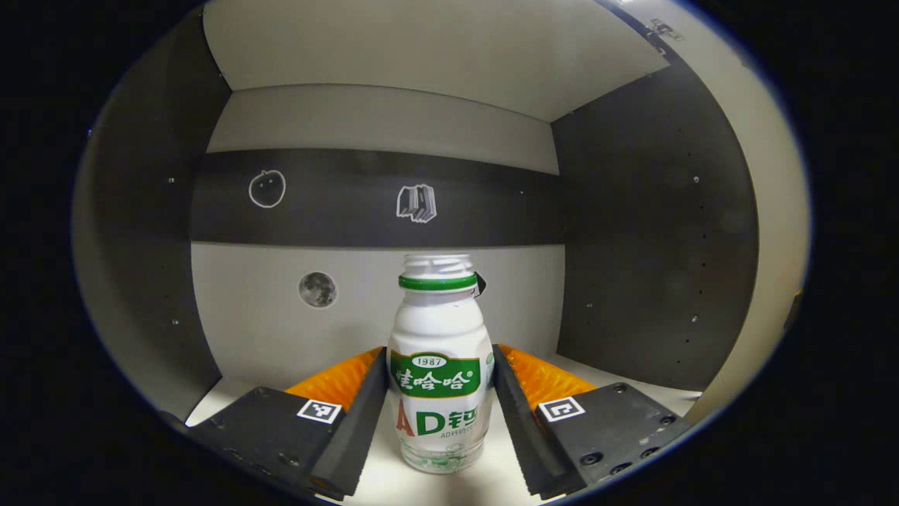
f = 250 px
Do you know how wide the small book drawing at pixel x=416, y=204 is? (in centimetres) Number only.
4.2
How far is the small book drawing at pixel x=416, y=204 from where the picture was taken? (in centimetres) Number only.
26.3
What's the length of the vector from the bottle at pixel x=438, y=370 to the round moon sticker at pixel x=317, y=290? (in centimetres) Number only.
17.8
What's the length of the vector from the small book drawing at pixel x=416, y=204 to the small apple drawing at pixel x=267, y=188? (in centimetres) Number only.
16.4
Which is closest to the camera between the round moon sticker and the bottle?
bottle
